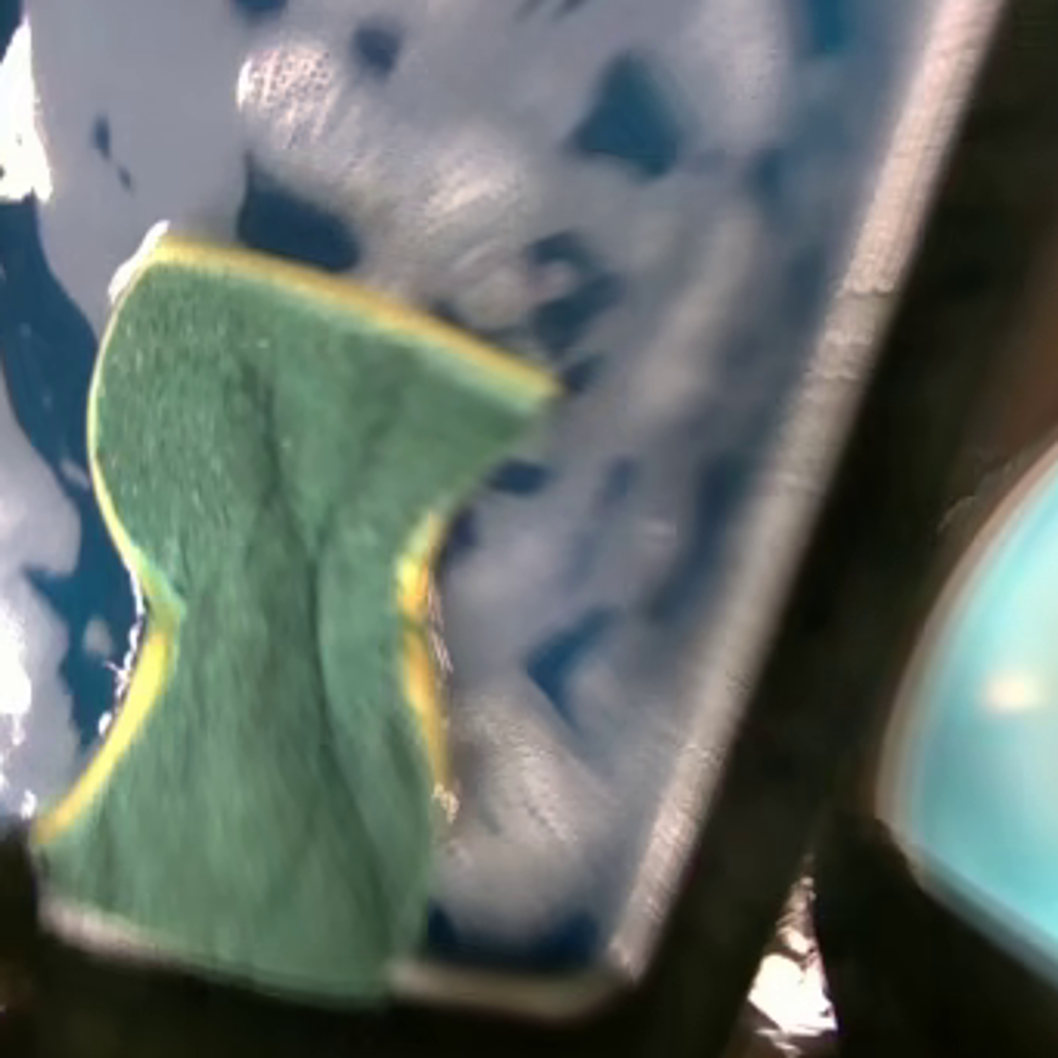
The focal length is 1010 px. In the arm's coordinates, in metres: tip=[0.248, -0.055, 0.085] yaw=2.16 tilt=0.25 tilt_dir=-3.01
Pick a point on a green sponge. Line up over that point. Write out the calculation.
Green sponge: pixel (274, 634)
Going straight down, the gripper lands at: (375, 621)
Gap right in the picture ≈ -0.017 m
Gap up in the picture ≈ -0.002 m
Picture right, in the arm's axes = (cos(yaw), sin(yaw)) = (cos(2.16), sin(2.16)) = (-0.556, 0.831)
Picture up, in the arm's axes = (-sin(yaw), cos(yaw)) = (-0.831, -0.556)
Move = gap right * picture right + gap up * picture up = -0.017 * (-0.556, 0.831) + (-0.002) * (-0.831, -0.556) = (0.011, -0.013) m
New position = tip + move = (0.248, -0.055) + (0.011, -0.013) = (0.259, -0.068) m
Distance to move = sqrt(0.011^2 + (-0.013)^2) = 0.017 m
Lined up to begin with (within 0.02 m)? 0.017 < 0.02, so yes
